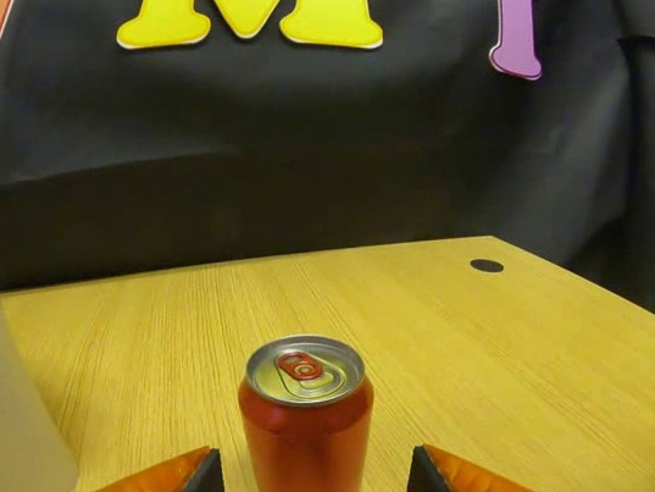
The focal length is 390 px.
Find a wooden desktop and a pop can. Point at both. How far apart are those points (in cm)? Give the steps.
Wooden desktop: at (523, 364), depth ≈ 32.9 cm
Pop can: at (305, 427), depth ≈ 14.9 cm
Difference across the image ≈ 19.4 cm
Depth difference = 32.9 - 14.9 = 18.0 cm
Total distance = √(difference across the image² + depth difference²) = √(19.4² + 18.0²) = 26.5 cm
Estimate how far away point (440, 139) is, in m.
0.54
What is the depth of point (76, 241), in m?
0.45
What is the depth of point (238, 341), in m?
0.37
